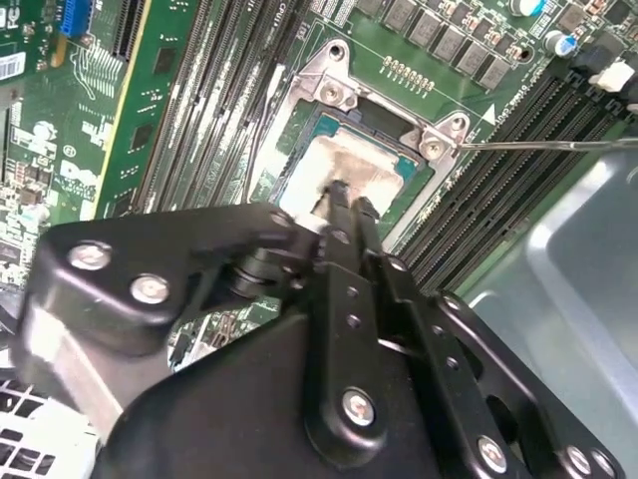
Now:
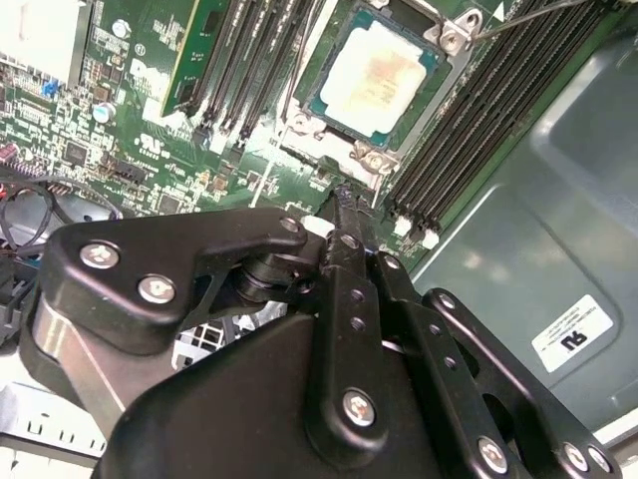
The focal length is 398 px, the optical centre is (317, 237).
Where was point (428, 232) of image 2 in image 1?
hidden
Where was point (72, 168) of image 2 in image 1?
[6, 266]
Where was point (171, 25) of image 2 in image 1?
[103, 126]
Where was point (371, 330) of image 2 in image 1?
on the gripper
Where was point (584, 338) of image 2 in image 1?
out of view
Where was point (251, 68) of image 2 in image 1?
[199, 171]
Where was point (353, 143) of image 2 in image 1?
hidden
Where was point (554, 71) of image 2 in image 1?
[555, 177]
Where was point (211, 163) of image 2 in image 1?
hidden
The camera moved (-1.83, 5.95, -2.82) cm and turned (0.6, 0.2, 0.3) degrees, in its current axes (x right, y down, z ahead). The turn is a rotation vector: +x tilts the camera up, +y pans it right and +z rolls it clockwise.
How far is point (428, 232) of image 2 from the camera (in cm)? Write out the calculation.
Match in image 1: hidden, so can't triangulate
Depth ≈ 23.9 cm
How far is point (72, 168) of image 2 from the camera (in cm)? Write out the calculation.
Match in image 1: (6, 266)
Lens distortion: small
Without the rotation = (6, 266) rotated by (-0.6, -0.2, -0.3) degrees = (4, 272)
Parallax in y = 272 - 168 = 104 px
Pixels from centre = 272 - 237 = 35 px
Depth = (focal length · move down - pixels from centre · move ahead) / parallax = (398 · 5.95 - 35 · (-2.82)) / 104 = (2368.1 - (-98.7)) / 104 = 2466.8 / 104 = 23.7 cm
